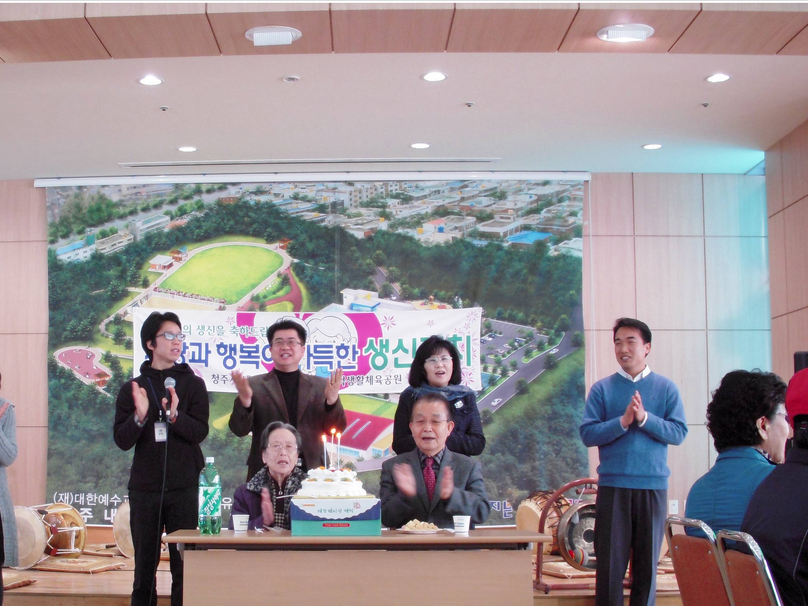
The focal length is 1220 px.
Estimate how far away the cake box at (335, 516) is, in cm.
487.2
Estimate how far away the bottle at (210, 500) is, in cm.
488.0
